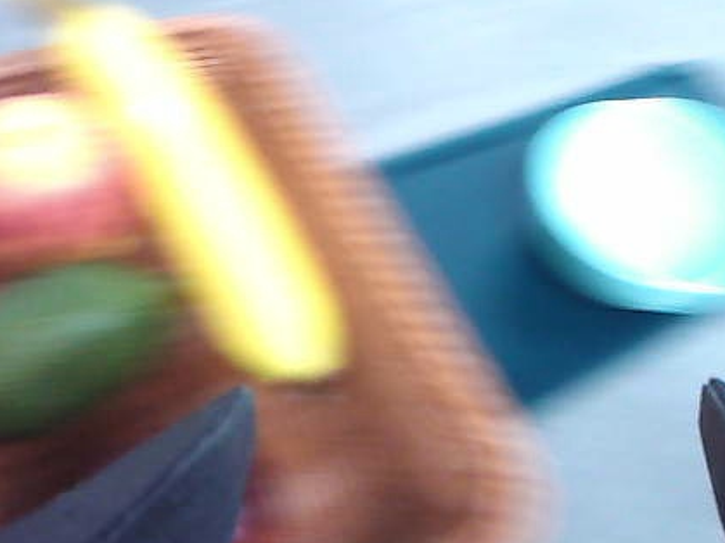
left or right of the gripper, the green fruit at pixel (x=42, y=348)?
From what I can see, left.
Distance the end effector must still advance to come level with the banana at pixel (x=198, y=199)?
Roughly 20.9 centimetres ahead of the tips.
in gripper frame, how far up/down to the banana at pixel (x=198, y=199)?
In the gripper's own frame, the vertical correction needed to align with the banana at pixel (x=198, y=199) is 3.8 centimetres down.
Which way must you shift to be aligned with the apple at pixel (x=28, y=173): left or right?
Left, judging by the image.
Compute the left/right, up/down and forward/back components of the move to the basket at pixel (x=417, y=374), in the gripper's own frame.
It's 2.5 centimetres left, 9.4 centimetres down and 16.1 centimetres forward.
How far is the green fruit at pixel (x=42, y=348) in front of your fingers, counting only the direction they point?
Still 13.8 centimetres.
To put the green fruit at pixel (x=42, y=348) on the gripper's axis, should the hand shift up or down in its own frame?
It's down.
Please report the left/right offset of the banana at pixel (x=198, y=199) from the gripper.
That's 12.0 centimetres left.
